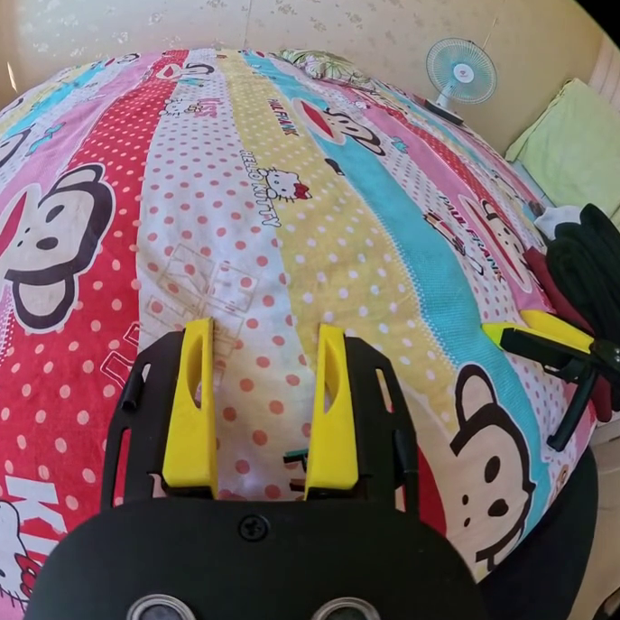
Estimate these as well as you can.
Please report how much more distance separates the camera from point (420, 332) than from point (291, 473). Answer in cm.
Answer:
9.1 centimetres
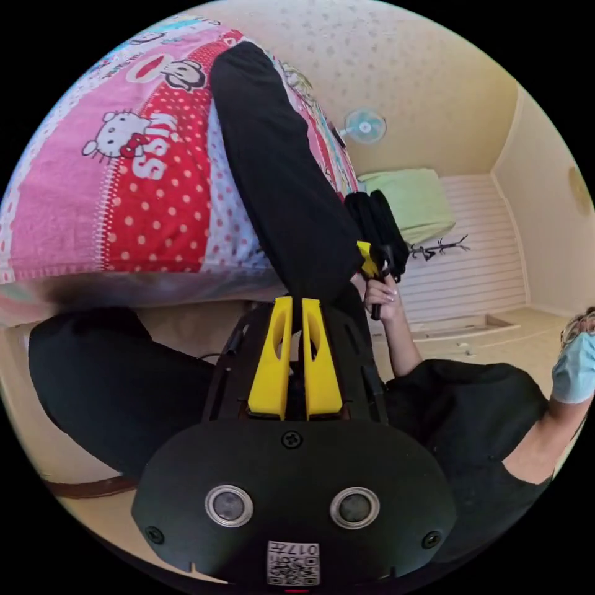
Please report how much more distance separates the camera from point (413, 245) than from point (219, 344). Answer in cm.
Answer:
137.6 centimetres
